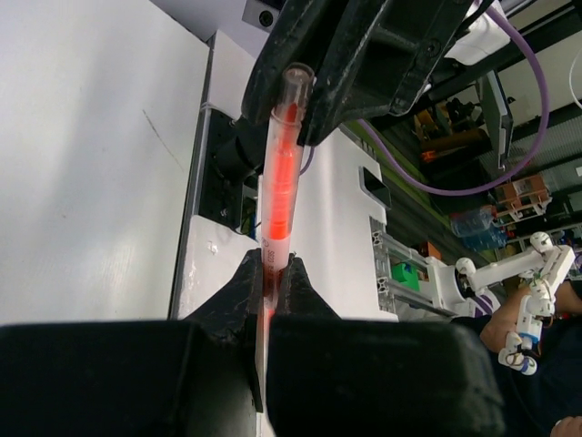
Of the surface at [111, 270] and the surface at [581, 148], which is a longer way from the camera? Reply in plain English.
The surface at [581, 148], by depth.
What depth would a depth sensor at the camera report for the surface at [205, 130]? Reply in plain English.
I'd estimate 56.6 cm.
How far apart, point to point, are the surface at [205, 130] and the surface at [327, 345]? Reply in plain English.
My estimate is 57.3 cm.
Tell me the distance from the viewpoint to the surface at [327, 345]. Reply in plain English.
3.3 cm, roughly.
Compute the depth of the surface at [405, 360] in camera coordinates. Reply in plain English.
It's about 3.2 cm away.
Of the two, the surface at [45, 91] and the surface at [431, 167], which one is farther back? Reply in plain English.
Farther: the surface at [431, 167]
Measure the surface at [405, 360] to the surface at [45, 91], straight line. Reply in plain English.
My estimate is 49.8 cm.
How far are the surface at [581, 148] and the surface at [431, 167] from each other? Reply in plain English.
155.2 cm
